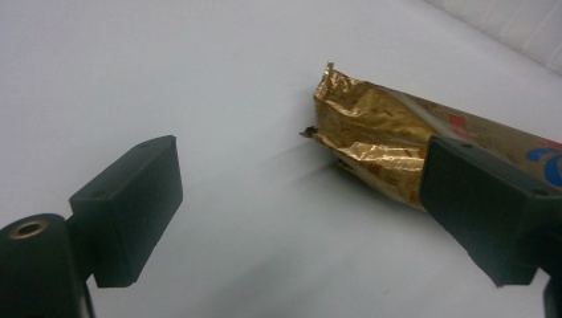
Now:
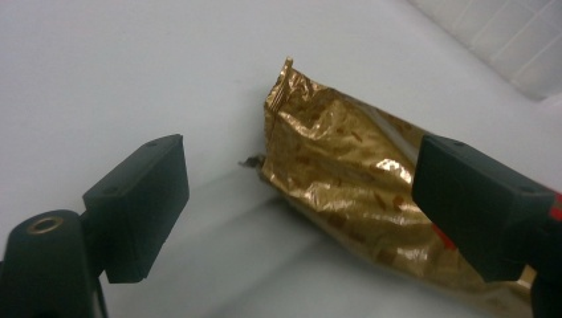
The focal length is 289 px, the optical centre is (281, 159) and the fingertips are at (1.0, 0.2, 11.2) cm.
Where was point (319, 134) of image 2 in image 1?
[357, 113]
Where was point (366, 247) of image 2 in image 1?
[399, 188]
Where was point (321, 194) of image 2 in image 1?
[361, 149]
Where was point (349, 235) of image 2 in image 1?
[385, 180]
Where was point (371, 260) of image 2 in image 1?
[405, 200]
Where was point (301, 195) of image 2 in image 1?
[346, 151]
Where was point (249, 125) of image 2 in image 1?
[302, 115]
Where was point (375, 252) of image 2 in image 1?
[408, 193]
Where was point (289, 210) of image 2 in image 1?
[341, 172]
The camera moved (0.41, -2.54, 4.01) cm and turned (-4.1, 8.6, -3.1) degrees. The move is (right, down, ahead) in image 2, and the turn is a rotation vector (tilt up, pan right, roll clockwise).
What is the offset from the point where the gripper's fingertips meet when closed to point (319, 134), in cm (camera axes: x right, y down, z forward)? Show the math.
Same point in image 1: (357, 113)
Lens distortion: small
Without the rotation = (357, 113) rotated by (4.1, -8.6, 3.1) degrees = (316, 96)
Disparity in y = 96 - 134 = -38 px
Pixels from centre = 96 - 159 = -63 px
Depth = (focal length * move down - pixels from centre * move ahead) / disparity = (289 * (-2.54) - (-63) * 4.01) / (-38) = (-734.06 - (-252.63)) / (-38) = -481.43 / (-38) = 12.7 cm
Right of the camera = (x - centre x) * depth / focal length = (319 - 281) * 12.7 / 289 = 1.7 cm
Down from the camera = (y - centre y) * depth / focal length = (134 - 159) * 12.7 / 289 = -1.1 cm
Offset = (right, down, depth) - fingertips = (1.7, -1.1, 12.7) - (1.0, 0.2, 11.2) = (0.7, -1.3, 1.5) cm
Is that point where the fingertips would close? no
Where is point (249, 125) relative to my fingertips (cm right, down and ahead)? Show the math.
Same point in image 1: (302, 115)
Lens distortion: small
Without the rotation = (302, 115) rotated by (4.1, -8.6, 3.1) degrees = (261, 94)
Disparity in y = 94 - 125 = -31 px
Pixels from centre = 94 - 159 = -65 px
Depth = (focal length * move down - pixels from centre * move ahead) / disparity = (289 * (-2.54) - (-65) * 4.01) / (-31) = (-734.06 - (-260.65)) / (-31) = -473.41 / (-31) = 15.3 cm
Right of the camera = (x - centre x) * depth / focal length = (249 - 281) * 15.3 / 289 = -1.7 cm
Down from the camera = (y - centre y) * depth / focal length = (125 - 159) * 15.3 / 289 = -1.8 cm
Offset = (right, down, depth) - fingertips = (-1.7, -1.8, 15.3) - (1.0, 0.2, 11.2) = (-2.7, -2.0, 4.1) cm
Is that point where the fingertips would close? no
